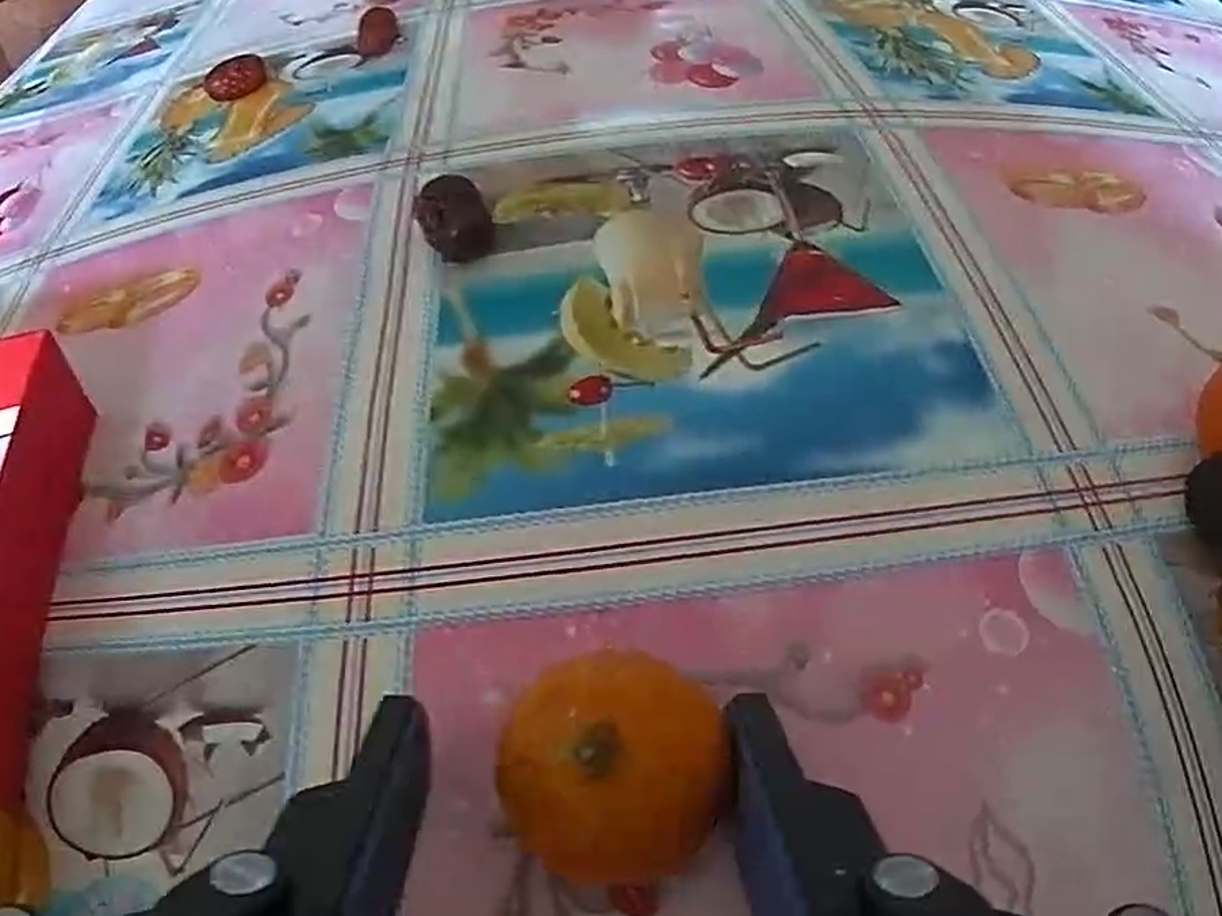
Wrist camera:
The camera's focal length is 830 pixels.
How far away from the viewer does the orange at (612, 757) sit? -> 10.1 centimeters.
Does the orange at (612, 757) fit in 6 centimeters of space side to side? -> Yes.
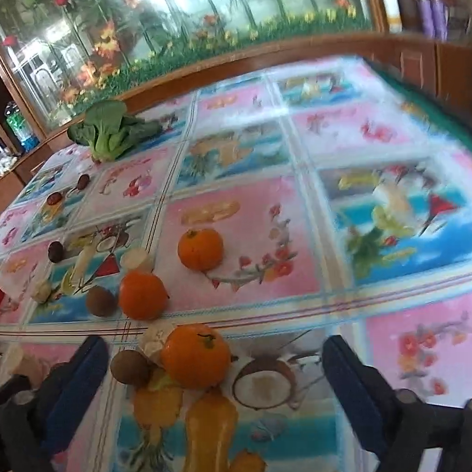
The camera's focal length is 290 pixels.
How far away from the viewer does the orange at (196, 357) sit? -> 13.2 centimeters.
